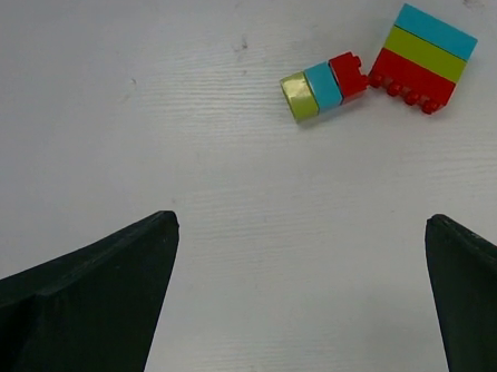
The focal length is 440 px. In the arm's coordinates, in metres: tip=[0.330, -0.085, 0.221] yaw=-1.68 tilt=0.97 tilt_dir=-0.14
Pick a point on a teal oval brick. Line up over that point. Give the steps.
Teal oval brick: pixel (320, 76)
Going straight down, the gripper lands at: (298, 215)
Error right in the picture ~ 0.016 m
Error up in the picture ~ 0.104 m
Picture right, in the arm's axes = (cos(yaw), sin(yaw)) = (cos(-1.68), sin(-1.68)) = (-0.109, -0.994)
Picture up, in the arm's axes = (-sin(yaw), cos(yaw)) = (0.994, -0.109)
Move = error right * picture right + error up * picture up = 0.016 * (-0.109, -0.994) + 0.104 * (0.994, -0.109) = (0.102, -0.027) m
Goal = tip + move = (0.330, -0.085) + (0.102, -0.027) = (0.432, -0.112) m
Length of the move = sqrt(0.102**2 + (-0.027)**2) = 0.106 m
Lined up before moving (within 0.02 m)? 0.106 >= 0.02, so no
